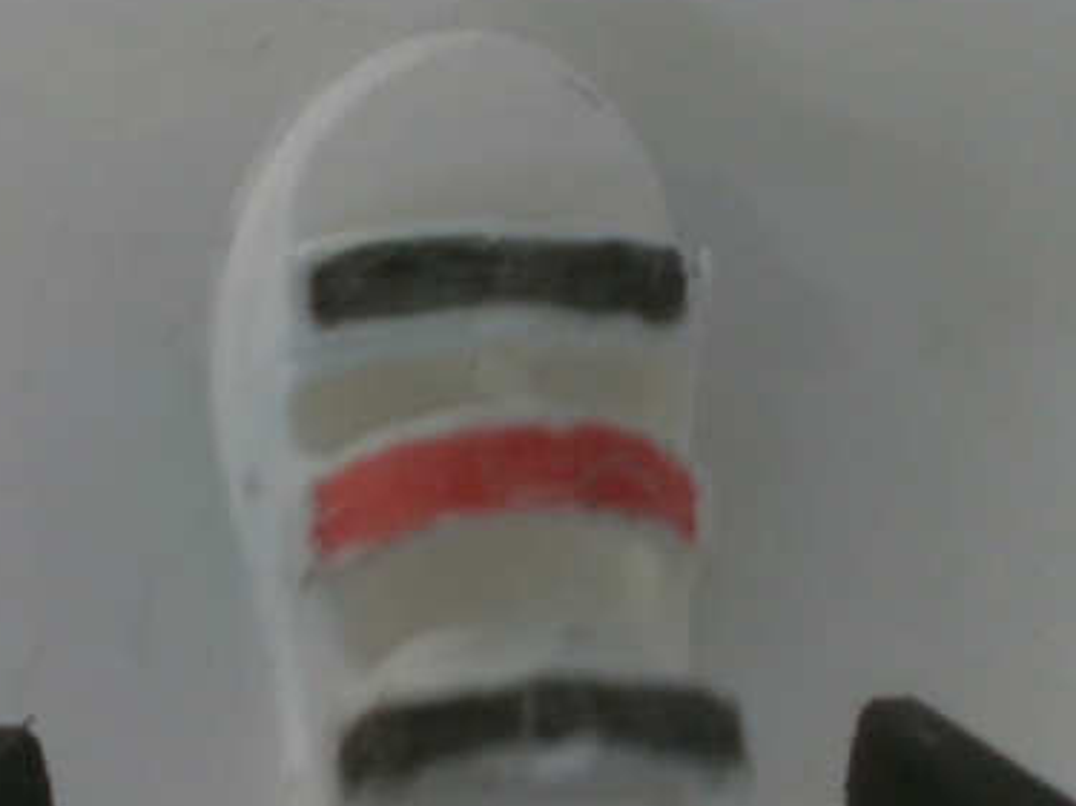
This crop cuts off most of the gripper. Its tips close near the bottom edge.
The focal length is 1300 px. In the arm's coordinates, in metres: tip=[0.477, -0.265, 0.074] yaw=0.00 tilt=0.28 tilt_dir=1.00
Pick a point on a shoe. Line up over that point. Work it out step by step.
Shoe: pixel (486, 503)
Spot straight below the gripper: (442, 740)
Gap right in the picture ≈ 0.007 m
Gap up in the picture ≈ 0.023 m
Picture right, in the arm's axes = (cos(yaw), sin(yaw)) = (cos(0.00), sin(0.00)) = (1.000, 0.000)
Picture up, in the arm's axes = (-sin(yaw), cos(yaw)) = (0.000, 1.000)
Move = gap right · picture right + gap up · picture up = 0.007 · (1.000, 0.000) + 0.023 · (0.000, 1.000) = (0.007, 0.023) m
New position = tip + move = (0.477, -0.265) + (0.007, 0.023) = (0.484, -0.242) m
Distance to move = √(0.007² + 0.023²) = 0.024 m
Already lined up (within 0.02 m)? 0.024 ≥ 0.02, so no
